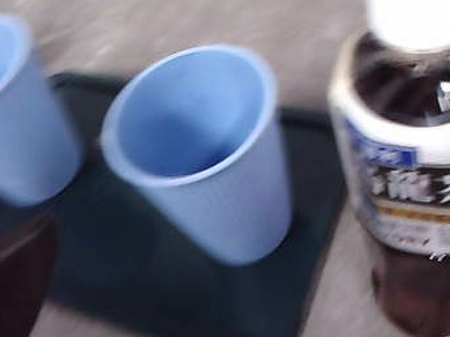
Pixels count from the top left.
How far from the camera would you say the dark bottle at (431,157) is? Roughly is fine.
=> 0.18m
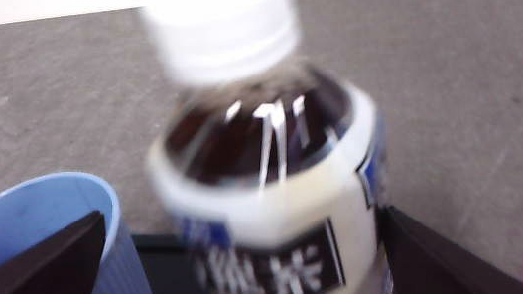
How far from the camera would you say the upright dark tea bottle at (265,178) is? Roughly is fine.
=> 0.09m
